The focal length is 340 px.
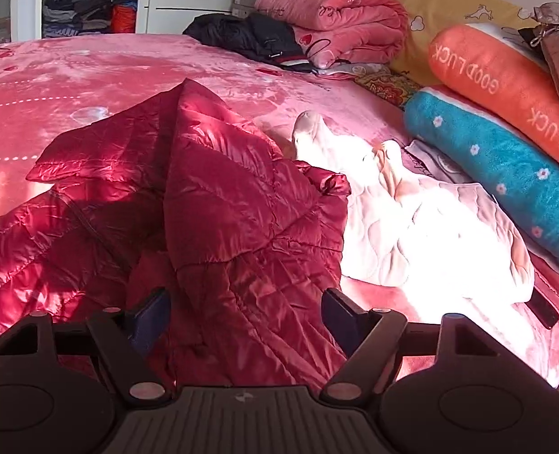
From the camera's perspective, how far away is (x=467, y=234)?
1.418 feet

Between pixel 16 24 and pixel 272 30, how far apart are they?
2.274 m

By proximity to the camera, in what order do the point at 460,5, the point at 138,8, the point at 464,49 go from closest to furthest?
the point at 464,49 < the point at 460,5 < the point at 138,8

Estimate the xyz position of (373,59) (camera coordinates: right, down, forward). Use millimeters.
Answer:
(389, -663, 1206)

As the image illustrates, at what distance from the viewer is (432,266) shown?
418 mm

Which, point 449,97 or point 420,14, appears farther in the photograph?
point 420,14

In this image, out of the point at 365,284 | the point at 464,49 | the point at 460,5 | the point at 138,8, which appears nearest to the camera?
the point at 365,284

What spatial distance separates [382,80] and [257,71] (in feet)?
1.544

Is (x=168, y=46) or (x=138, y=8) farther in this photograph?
(x=138, y=8)

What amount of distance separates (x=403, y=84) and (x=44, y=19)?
232.6 centimetres

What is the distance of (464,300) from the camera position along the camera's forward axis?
417 mm

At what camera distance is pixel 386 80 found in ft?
3.635

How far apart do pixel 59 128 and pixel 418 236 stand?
0.595 m

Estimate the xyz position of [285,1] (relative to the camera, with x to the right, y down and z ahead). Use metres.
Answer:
(0.043, -0.906, 1.146)

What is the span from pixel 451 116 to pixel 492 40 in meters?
0.209

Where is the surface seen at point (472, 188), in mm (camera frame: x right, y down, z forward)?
(370, -70, 566)

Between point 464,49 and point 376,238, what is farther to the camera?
point 464,49

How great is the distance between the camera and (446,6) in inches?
40.10

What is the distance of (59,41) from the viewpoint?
975 mm

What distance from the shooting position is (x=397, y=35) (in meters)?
1.164

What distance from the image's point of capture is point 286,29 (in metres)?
1.116

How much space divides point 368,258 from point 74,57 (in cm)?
101.1

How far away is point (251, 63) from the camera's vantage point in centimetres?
105.3
